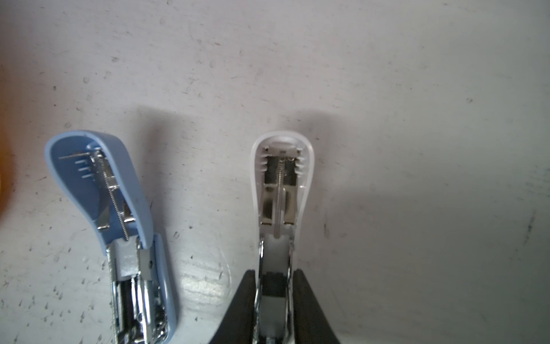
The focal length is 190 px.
the blue stapler at pixel column 88, row 160 side relative to gripper (left/right) = Left.
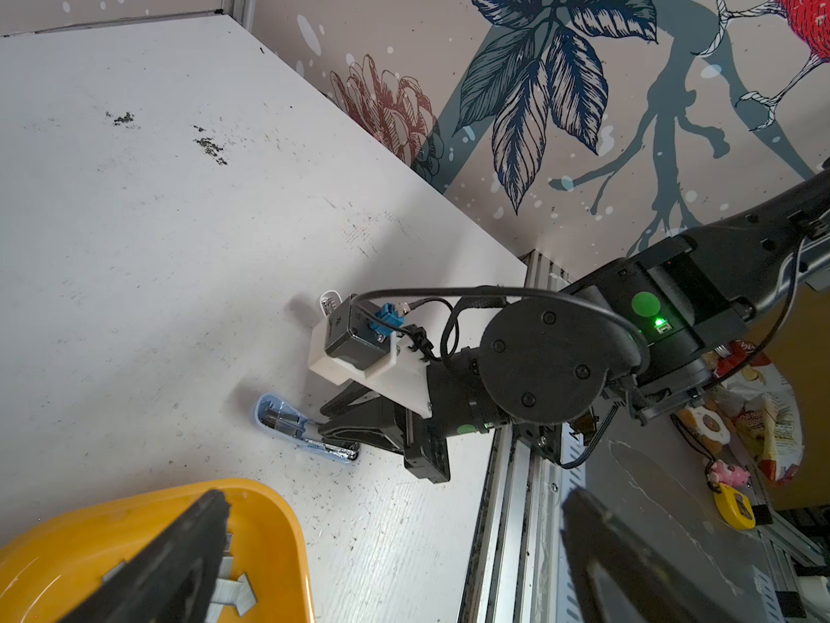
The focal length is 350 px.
the yellow tray at pixel column 45, row 572 side relative to gripper (left/right) = Left.
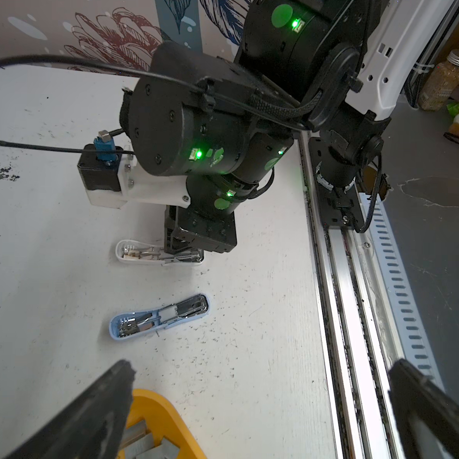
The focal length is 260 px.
the yellow tray at pixel column 152, row 409 side relative to gripper (left/right) = Left.
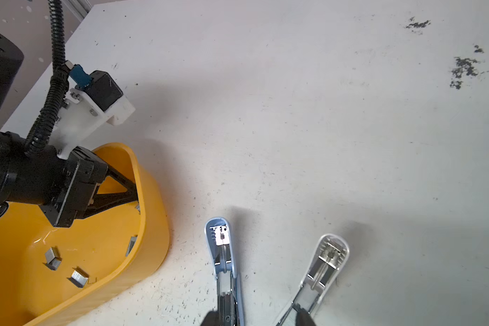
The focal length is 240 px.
the yellow tray at pixel column 14, row 301 side relative to gripper (left/right) = Left.
